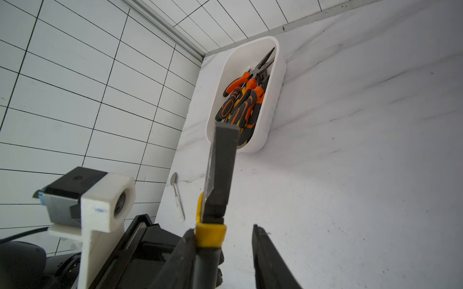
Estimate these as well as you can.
gripper line-up move for the white storage box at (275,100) (inches; use signs: + is right and down) = [+4.3, -0.4]
